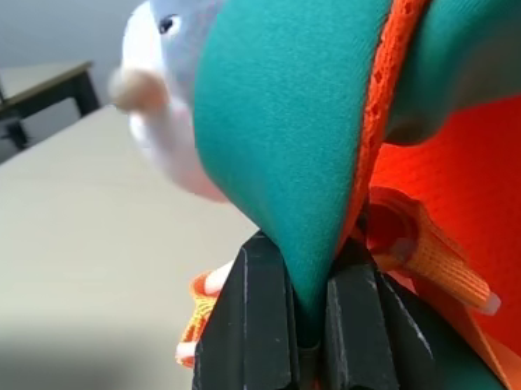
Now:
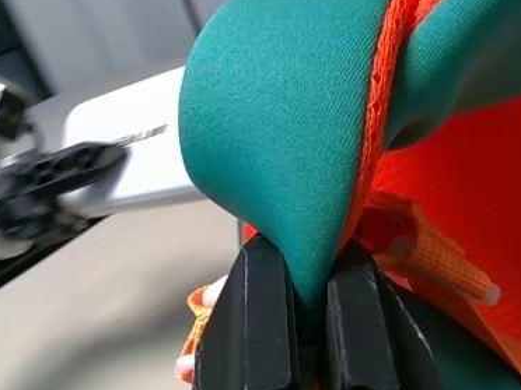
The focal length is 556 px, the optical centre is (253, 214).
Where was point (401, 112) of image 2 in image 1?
on the gripper
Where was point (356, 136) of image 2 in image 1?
moved
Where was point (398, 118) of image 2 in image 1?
on the gripper
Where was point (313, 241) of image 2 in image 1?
moved
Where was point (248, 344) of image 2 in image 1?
on the gripper
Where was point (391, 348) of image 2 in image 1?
on the gripper
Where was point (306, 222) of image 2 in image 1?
moved
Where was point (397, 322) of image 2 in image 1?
on the gripper
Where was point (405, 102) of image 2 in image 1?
on the gripper
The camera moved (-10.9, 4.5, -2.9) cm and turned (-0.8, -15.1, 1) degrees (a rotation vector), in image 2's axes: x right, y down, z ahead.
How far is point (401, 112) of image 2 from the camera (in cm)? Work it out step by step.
In image 1: it moves with the camera, so can't triangulate
Depth by eye ≈ 9.6 cm
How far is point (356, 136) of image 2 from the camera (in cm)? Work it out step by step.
In image 1: it moved, so can't triangulate
Depth by eye ≈ 9.2 cm
